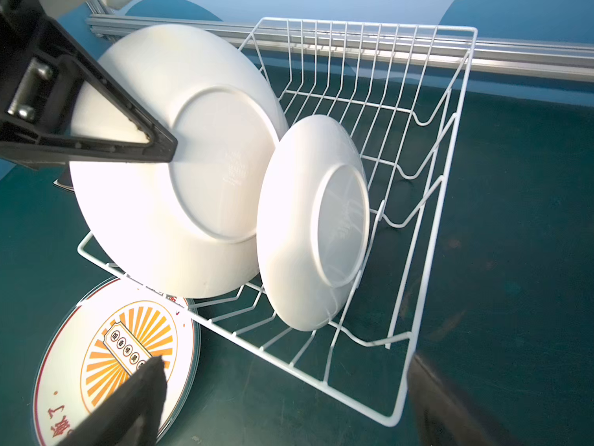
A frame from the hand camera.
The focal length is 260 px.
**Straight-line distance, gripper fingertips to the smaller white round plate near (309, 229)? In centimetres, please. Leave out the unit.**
12.9

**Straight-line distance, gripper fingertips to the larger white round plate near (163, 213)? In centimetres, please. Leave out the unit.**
11.5

